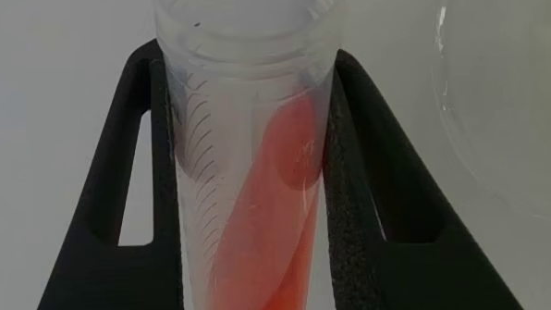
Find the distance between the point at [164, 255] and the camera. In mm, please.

78 mm

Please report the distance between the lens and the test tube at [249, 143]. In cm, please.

11.5 cm

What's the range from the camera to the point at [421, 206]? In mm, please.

91 mm

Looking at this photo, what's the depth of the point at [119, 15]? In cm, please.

38.6 cm

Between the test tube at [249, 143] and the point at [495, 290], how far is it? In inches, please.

2.1 in

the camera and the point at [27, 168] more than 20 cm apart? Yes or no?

yes

